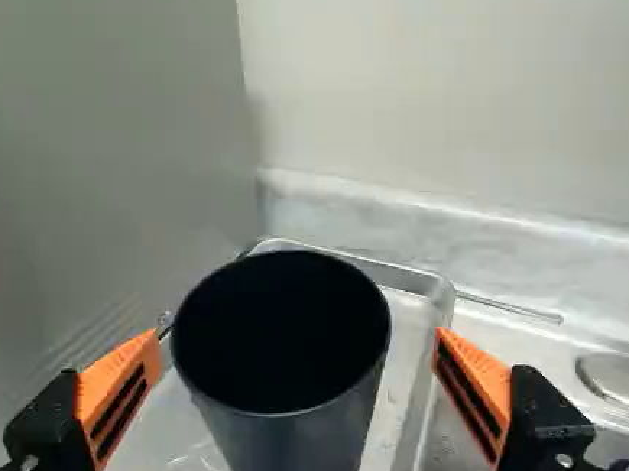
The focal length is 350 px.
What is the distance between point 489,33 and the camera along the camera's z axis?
0.314m

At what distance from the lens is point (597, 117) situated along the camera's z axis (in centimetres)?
31.4

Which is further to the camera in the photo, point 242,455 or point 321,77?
point 321,77

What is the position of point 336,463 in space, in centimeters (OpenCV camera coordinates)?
(0.8, 9.1, 13.3)

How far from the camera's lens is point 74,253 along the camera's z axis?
0.210m

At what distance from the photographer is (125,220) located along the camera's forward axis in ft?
0.795

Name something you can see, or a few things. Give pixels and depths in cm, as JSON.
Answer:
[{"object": "backsplash", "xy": [396, 226], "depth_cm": 40.6}, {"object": "cup", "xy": [288, 464], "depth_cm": 12.1}, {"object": "tray", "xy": [182, 467], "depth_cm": 23.7}]

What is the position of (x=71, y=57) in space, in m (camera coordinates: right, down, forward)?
(-0.136, -0.100, 0.191)

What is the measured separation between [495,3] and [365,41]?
11.1 cm

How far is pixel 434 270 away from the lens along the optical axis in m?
0.410

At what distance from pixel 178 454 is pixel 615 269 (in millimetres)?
420

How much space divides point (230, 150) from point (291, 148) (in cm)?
11.5

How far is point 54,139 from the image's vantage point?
18.9cm

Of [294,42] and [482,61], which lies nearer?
[482,61]

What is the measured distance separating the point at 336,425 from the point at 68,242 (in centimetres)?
19.5

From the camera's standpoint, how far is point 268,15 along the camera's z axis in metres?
0.373

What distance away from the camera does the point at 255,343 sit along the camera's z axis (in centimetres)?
18.7

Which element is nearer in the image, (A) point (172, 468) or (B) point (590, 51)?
(A) point (172, 468)
